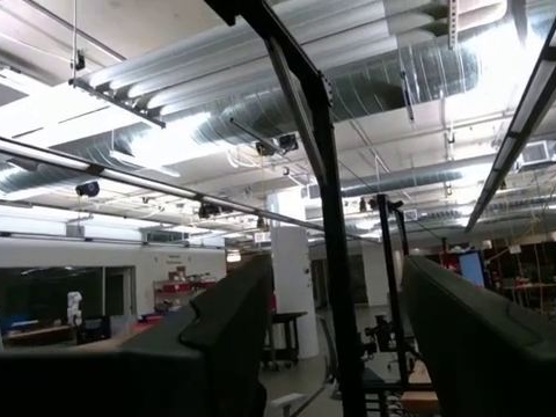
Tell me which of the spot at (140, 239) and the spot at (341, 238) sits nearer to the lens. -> The spot at (341, 238)
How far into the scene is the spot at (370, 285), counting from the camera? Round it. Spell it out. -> Five hundred eighteen centimetres
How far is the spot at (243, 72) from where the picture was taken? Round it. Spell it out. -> Two hundred thirty-three centimetres
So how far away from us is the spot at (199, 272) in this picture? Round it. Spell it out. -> Five hundred ninety-three centimetres
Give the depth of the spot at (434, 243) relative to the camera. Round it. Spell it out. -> Five hundred fifty-nine centimetres
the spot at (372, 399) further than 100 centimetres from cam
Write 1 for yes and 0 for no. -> 1
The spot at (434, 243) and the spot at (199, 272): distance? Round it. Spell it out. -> Three hundred sixty-four centimetres
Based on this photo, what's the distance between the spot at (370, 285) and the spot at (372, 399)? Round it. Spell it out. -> Three hundred thirty-four centimetres
